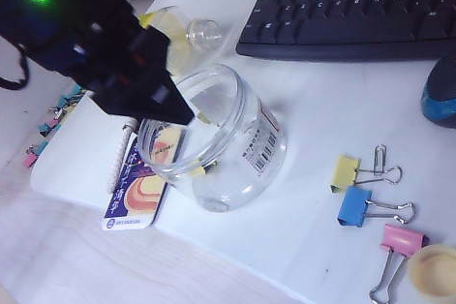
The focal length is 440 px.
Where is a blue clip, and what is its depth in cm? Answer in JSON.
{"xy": [356, 199], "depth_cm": 29.4}
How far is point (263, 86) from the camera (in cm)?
42.0
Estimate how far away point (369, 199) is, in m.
0.30
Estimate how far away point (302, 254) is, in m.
0.30
